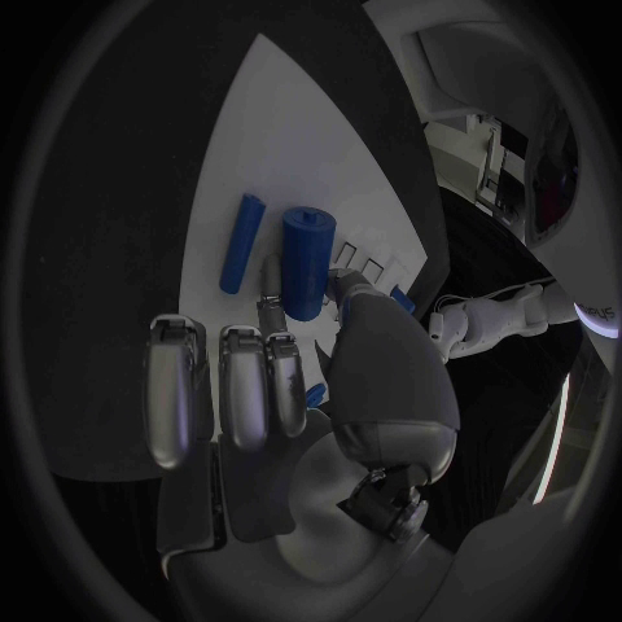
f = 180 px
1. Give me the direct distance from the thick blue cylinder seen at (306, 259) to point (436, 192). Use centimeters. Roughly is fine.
I get 27 centimeters.
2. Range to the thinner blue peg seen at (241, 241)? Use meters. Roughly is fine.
About 0.10 meters from the camera.
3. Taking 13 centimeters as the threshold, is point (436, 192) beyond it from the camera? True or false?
True.
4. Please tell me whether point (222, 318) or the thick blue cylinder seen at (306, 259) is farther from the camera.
Point (222, 318), it's more distant.
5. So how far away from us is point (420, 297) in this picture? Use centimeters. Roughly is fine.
About 46 centimeters from the camera.
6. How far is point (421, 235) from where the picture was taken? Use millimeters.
About 255 millimeters.
